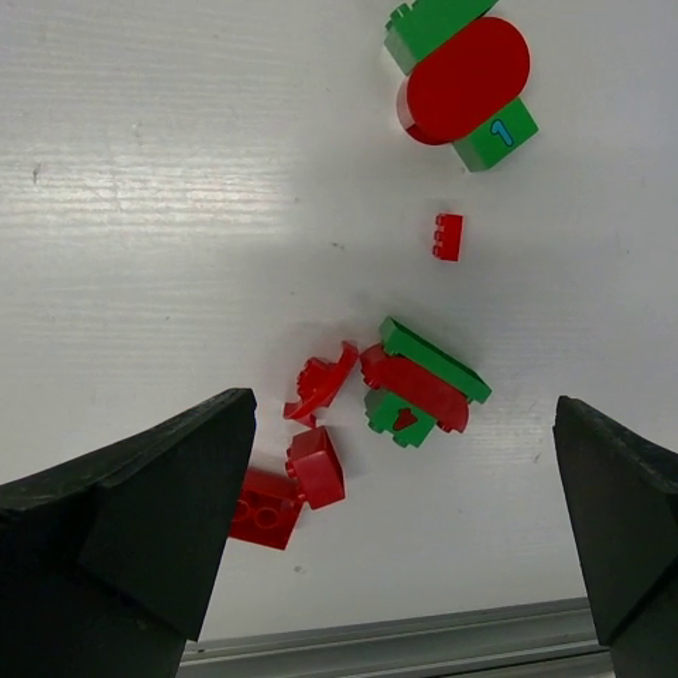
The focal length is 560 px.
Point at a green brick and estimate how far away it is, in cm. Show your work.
Location: (482, 149)
Endpoints: (463, 162), (530, 114)
Apparent size = √((530 - 463)² + (162 - 114)²) = 82 px
Real size ≈ 4.0 cm
Distance = focal length × real size / apparent size = 560 × 4.0 / 82 = 27.3 cm
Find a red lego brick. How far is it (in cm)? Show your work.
Location: (312, 465)
Endpoints: (300, 433), (327, 505)
Apparent size = √((327 - 300)² + (505 - 433)²) = 77 px
Real size ≈ 4.1 cm
Distance = focal length × real size / apparent size = 560 × 4.1 / 77 = 29.8 cm
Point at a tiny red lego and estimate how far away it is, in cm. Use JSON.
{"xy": [321, 377], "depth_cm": 28.5}
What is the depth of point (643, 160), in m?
0.311
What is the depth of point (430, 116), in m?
0.254
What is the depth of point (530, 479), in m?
0.350
